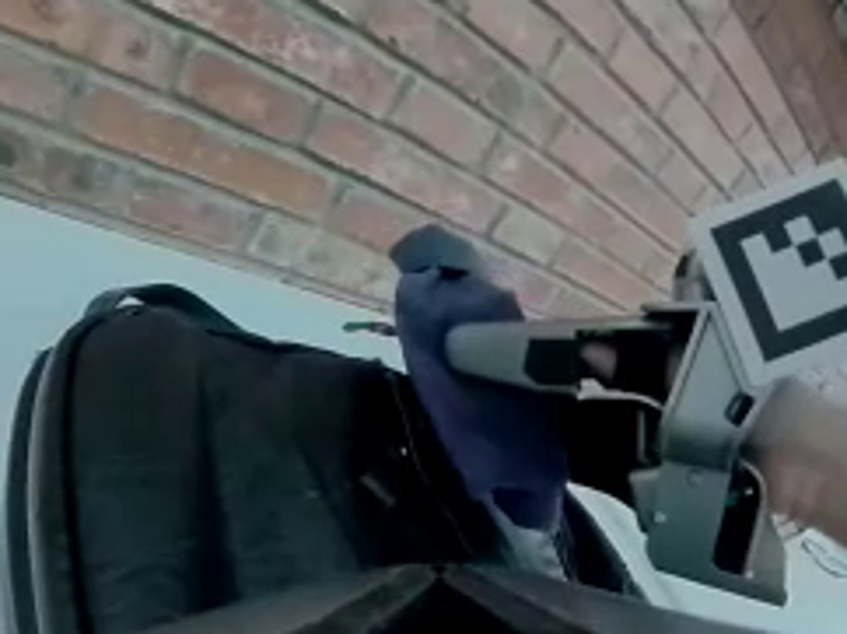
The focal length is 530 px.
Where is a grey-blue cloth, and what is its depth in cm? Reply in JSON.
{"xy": [495, 432], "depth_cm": 24.5}
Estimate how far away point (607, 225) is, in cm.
68.5
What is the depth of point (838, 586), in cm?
74.2
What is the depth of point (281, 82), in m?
0.415
